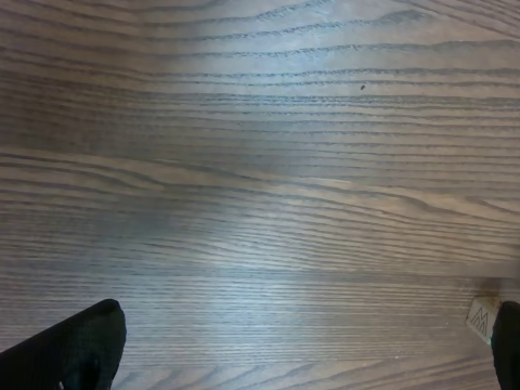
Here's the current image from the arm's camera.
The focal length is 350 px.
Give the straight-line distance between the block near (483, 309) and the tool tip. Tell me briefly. Straight-line range from the fingertips to the block near (483, 309): 286 millimeters.
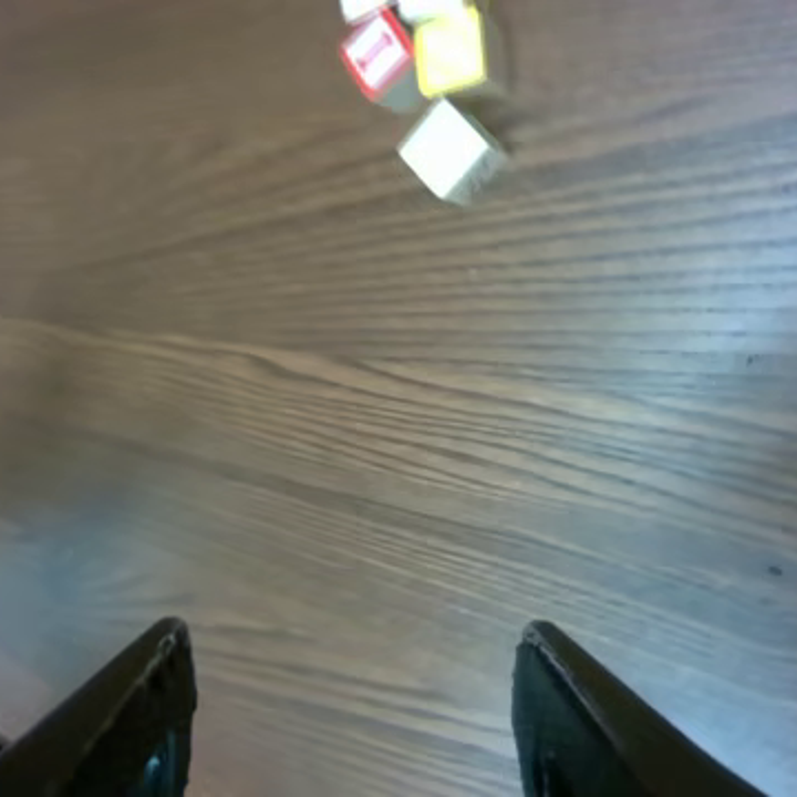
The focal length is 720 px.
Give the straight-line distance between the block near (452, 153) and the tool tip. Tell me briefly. Straight-line range from the fingertips to the block near (452, 153): 255 millimeters.
